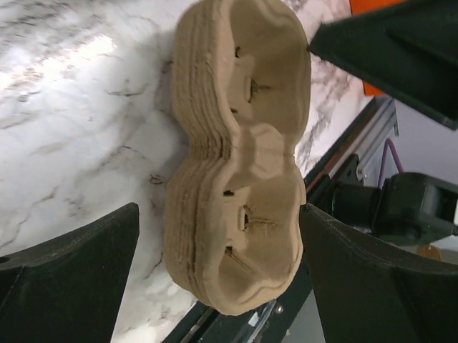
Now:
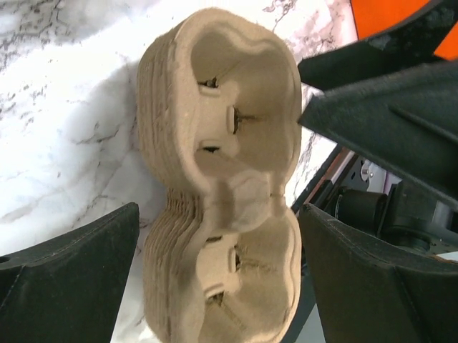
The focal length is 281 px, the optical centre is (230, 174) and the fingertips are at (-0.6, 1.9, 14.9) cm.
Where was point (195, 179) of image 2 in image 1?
[227, 117]
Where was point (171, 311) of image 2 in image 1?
[198, 238]
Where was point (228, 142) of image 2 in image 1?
[244, 108]
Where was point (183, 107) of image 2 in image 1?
[223, 52]
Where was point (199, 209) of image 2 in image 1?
[226, 148]
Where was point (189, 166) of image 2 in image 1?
[223, 104]
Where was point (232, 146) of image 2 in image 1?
[247, 113]
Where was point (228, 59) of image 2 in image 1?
[253, 28]
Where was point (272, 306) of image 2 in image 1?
[277, 262]
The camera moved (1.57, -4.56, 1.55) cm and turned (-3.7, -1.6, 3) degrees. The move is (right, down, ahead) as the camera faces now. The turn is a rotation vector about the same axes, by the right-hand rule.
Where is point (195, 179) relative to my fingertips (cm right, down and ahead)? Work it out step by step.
In image 1: (227, 117)
Lens distortion: small
Corrected for the turn = (227, 117) rotated by (3.7, 1.6, -3) degrees = (231, 98)
Shift in y = 98 − 179 = -81 px
Pixels from centre = 98 − 174 = -76 px
Depth = (focal length × move down − pixels from centre × move ahead) ÷ shift = (281 × (-4.56) − (-76) × 1.55) ÷ (-81) = (-1281.36 − (-117.8)) ÷ (-81) = -1163.56 ÷ (-81) = 14.4 cm
Right of the camera = (x − centre x) × depth ÷ focal length = (195 − 230) × 14.4 ÷ 281 = -1.8 cm
Down from the camera = (y − centre y) × depth ÷ focal length = (179 − 174) × 14.4 ÷ 281 = 0.3 cm
Offset = (right, down, depth) − fingertips = (-1.8, 0.3, 14.4) − (-0.6, 1.9, 14.9) = (-1.2, -1.6, -0.5) cm
Would closing now pinch that exact spot? maybe
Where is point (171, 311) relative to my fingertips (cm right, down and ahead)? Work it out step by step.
In image 1: (198, 238)
Lens distortion: small
Corrected for the turn = (198, 238) rotated by (3.7, 1.6, -3) degrees = (209, 220)
Shift in y = 220 − 311 = -91 px
Pixels from centre = 220 − 174 = 46 px
Depth = (focal length × move down − pixels from centre × move ahead) ÷ shift = (281 × (-4.56) − 46 × 1.55) ÷ (-91) = (-1281.36 − 71.3) ÷ (-91) = -1352.66 ÷ (-91) = 14.9 cm
Right of the camera = (x − centre x) × depth ÷ focal length = (171 − 230) × 14.9 ÷ 281 = -3.1 cm
Down from the camera = (y − centre y) × depth ÷ focal length = (311 − 174) × 14.9 ÷ 281 = 7.3 cm
Offset = (right, down, depth) − fingertips = (-3.1, 7.3, 14.9) − (-0.6, 1.9, 14.9) = (-2.5, 5.4, 0.0) cm
Would closing now pinch that exact spot? no
